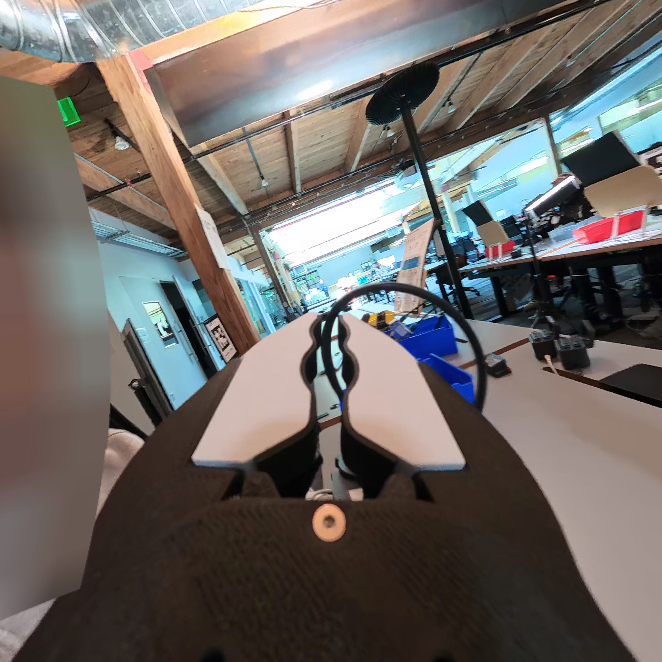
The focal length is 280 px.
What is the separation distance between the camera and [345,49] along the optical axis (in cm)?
192.5

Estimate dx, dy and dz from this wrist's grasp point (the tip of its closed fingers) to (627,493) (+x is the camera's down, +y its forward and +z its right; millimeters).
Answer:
(212, 204, 374)

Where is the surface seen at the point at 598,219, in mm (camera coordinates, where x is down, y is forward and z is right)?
(-834, 2076, 2001)

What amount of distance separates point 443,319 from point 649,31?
7.934 metres

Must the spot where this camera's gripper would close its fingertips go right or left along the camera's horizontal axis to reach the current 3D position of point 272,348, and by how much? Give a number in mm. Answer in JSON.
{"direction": "left", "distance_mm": 21}

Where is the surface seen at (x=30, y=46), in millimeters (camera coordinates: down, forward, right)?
(-1324, 1291, -1395)

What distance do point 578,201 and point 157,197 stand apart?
5.436 metres

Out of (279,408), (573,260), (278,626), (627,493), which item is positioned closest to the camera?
(278,626)

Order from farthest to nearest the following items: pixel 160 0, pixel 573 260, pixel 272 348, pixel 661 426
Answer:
pixel 573 260, pixel 160 0, pixel 661 426, pixel 272 348

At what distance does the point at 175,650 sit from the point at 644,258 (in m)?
2.253

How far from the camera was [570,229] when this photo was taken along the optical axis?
2.197 m

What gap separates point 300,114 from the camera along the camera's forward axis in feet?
10.504

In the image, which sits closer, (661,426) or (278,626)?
(278,626)

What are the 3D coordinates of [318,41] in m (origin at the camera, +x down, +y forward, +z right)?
(-1.984, 1.902, -0.086)

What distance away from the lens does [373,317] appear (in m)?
1.527

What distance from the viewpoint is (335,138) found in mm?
4883

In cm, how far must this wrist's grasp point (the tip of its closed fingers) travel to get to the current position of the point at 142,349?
71.2

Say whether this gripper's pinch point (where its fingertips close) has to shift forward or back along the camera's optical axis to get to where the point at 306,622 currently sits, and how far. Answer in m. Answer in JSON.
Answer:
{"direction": "back", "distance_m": 0.106}

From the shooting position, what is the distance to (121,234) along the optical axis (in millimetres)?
3834

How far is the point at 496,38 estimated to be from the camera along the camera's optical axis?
329.3 centimetres

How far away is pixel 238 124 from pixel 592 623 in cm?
250.2

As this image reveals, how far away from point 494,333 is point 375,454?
43.09 inches

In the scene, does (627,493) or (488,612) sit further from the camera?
(627,493)

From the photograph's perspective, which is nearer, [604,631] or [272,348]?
[604,631]

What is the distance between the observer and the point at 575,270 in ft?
5.941

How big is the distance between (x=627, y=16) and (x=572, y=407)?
7.849m

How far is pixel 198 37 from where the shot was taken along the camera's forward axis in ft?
5.915
